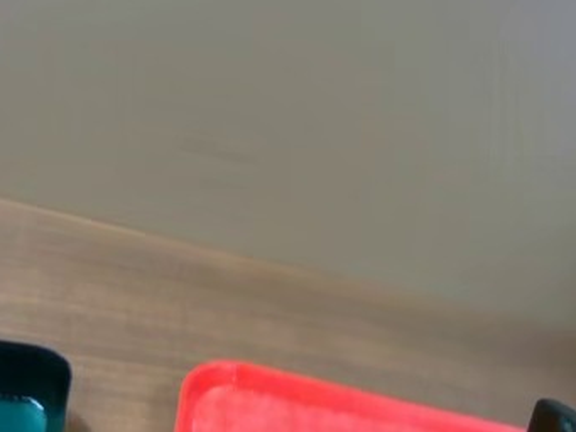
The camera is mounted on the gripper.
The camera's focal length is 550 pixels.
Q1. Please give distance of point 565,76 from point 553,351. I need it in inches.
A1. 13.0 inches

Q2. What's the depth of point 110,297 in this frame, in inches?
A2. 18.6 inches

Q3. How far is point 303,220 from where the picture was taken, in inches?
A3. 25.1 inches

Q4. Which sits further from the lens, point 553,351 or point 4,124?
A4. point 553,351

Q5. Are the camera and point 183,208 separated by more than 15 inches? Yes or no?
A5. yes

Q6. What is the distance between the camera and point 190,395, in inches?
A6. 14.9 inches

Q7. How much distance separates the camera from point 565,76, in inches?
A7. 24.0 inches

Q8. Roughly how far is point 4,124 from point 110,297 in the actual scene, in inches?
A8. 8.8 inches

